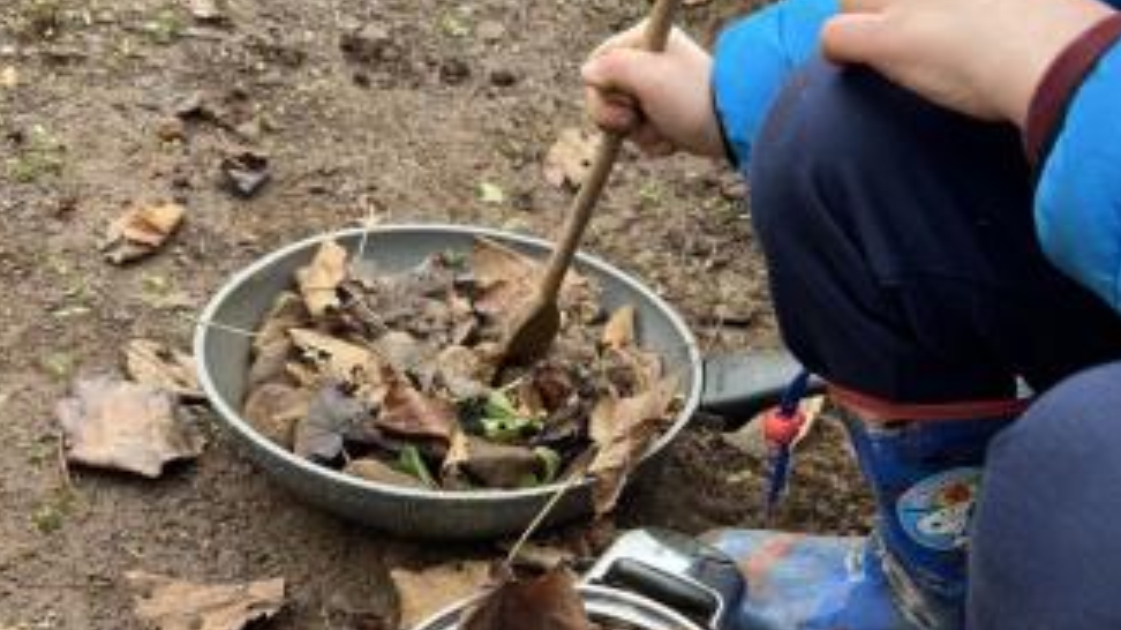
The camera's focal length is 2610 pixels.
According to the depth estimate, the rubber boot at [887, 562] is 1.148m from the camera.
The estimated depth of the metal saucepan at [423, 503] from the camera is 1.167m.
